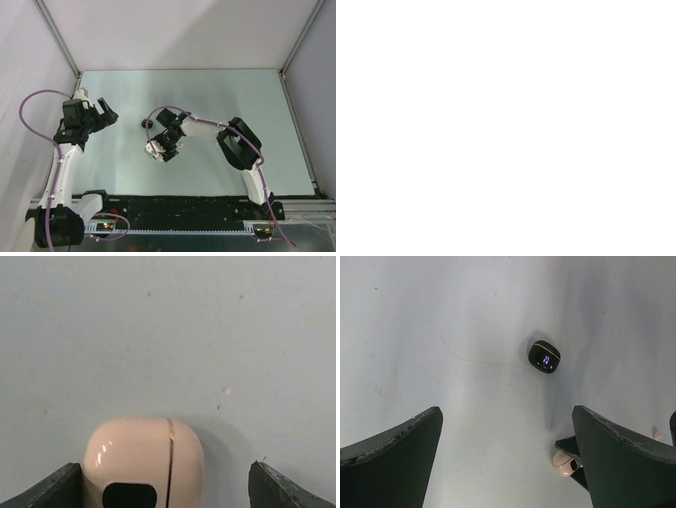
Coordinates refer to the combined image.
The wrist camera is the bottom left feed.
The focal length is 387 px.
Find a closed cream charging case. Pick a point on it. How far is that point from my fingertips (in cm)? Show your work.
Where the fingertips would meet: pixel (164, 470), depth ≈ 14.9 cm
Closed cream charging case: pixel (142, 486), depth ≈ 13.0 cm
Forward = object depth − fingertip depth = 13.0 − 14.9 = -1.9 cm
Right of the fingertips ≈ -0.7 cm
Down from the fingertips ≈ 0.3 cm
Straight-line distance = √(forward² + right² + down²) = √((-1.9)² + (-0.7)² + 0.3²) = 2.0 cm
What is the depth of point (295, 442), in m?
0.167
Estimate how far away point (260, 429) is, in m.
0.163
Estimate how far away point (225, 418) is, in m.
0.159
